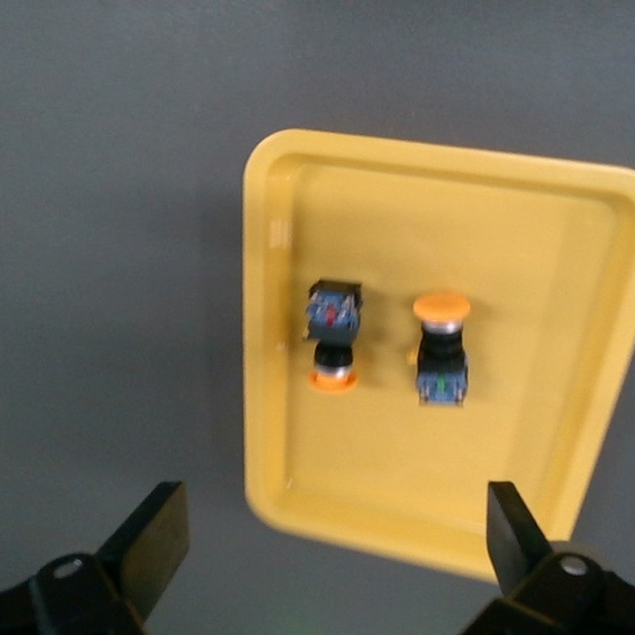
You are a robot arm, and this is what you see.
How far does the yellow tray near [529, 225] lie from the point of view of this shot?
About 33.8 centimeters.
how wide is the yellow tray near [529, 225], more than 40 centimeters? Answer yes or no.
no
